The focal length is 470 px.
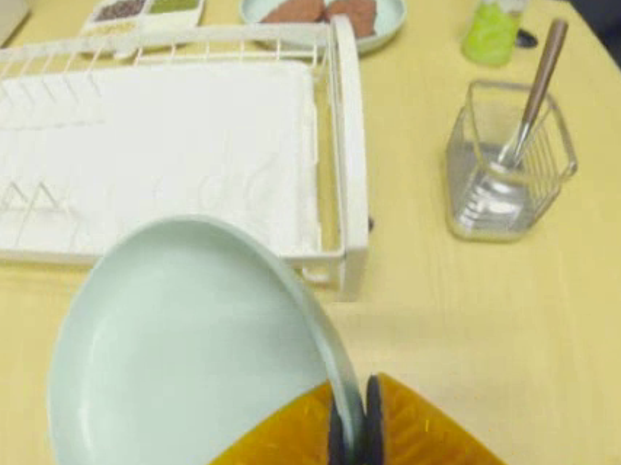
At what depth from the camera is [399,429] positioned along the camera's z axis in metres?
0.11

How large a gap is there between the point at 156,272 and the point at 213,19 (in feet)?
1.48

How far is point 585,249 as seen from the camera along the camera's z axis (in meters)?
0.35

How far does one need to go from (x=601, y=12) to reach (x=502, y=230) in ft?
2.39

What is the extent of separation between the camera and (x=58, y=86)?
444mm

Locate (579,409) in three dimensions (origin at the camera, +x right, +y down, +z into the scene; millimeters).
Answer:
(184, 149, 269)

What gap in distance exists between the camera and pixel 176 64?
45.5 cm

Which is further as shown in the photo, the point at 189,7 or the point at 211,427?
the point at 189,7

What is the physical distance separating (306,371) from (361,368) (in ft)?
0.46

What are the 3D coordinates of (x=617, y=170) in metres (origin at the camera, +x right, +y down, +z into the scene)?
(0.305, -0.067, 0.393)

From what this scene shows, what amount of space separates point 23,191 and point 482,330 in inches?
16.05

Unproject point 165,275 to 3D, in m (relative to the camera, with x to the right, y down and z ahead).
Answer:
(-0.071, 0.025, 0.221)

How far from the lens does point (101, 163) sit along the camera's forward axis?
0.39m

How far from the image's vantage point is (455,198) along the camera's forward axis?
1.099 ft

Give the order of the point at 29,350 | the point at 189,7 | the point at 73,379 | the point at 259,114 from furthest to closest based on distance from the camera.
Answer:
the point at 189,7 > the point at 259,114 > the point at 29,350 > the point at 73,379

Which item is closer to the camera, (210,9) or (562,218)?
(562,218)

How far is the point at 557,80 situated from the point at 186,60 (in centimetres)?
42.7

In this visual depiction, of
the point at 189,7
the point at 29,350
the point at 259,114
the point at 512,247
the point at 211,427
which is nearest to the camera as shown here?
the point at 211,427

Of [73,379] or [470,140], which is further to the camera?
[470,140]

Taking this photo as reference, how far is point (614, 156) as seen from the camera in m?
0.40

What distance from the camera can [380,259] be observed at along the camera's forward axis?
0.35 metres

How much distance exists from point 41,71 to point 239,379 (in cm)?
49.4

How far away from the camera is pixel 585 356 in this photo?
11.52 inches
